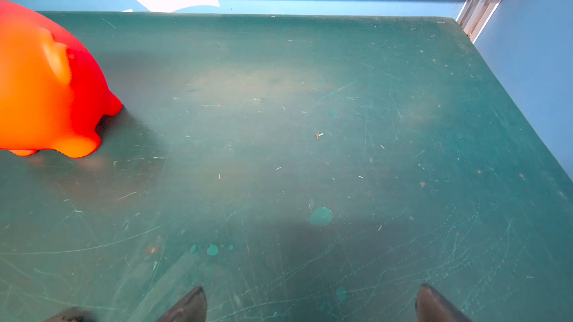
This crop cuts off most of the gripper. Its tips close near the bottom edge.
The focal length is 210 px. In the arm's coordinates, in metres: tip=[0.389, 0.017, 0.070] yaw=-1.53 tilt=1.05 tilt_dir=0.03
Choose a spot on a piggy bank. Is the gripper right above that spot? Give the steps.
Piggy bank: at (56, 96)
Where the gripper would land: (303, 311)
Gap right in the picture: about -0.191 m
Gap up in the picture: about 0.125 m
Picture right, in the arm's axes = (cos(yaw), sin(yaw)) = (cos(-1.53), sin(-1.53)) = (0.041, -0.999)
Picture up, in the arm's axes = (-sin(yaw), cos(yaw)) = (0.999, 0.041)
Move = gap right * picture right + gap up * picture up = -0.191 * (0.041, -0.999) + 0.125 * (0.999, 0.041) = (0.117, 0.196) m
New position = tip + move = (0.389, 0.017) + (0.117, 0.196) = (0.506, 0.213) m
Distance to move = sqrt(0.117^2 + 0.196^2) = 0.228 m
Lined up (within 0.02 m)? 0.228 >= 0.02, so no
